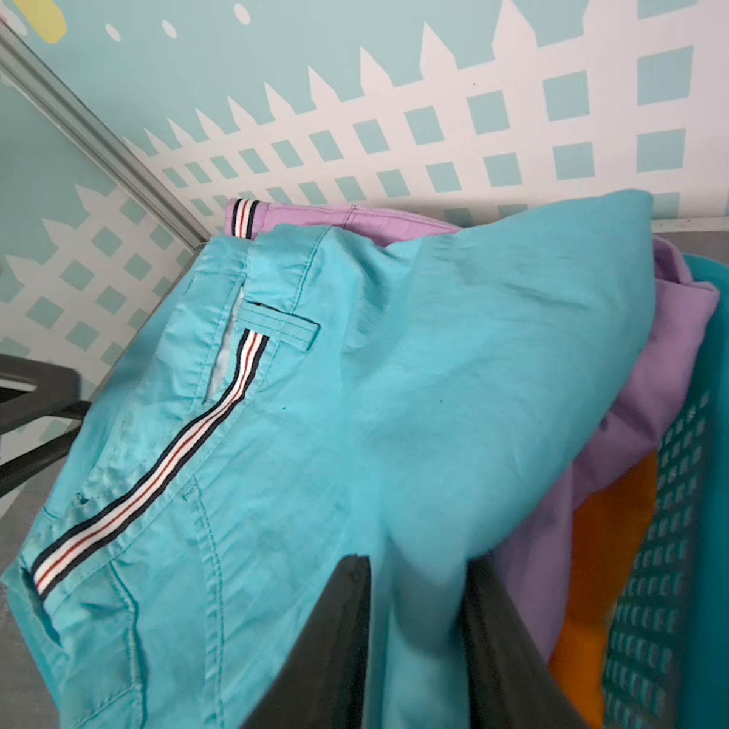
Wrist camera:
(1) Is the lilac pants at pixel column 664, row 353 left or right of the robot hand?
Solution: right
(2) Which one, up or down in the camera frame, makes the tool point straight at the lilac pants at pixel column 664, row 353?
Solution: up
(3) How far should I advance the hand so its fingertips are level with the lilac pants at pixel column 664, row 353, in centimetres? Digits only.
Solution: 7.3
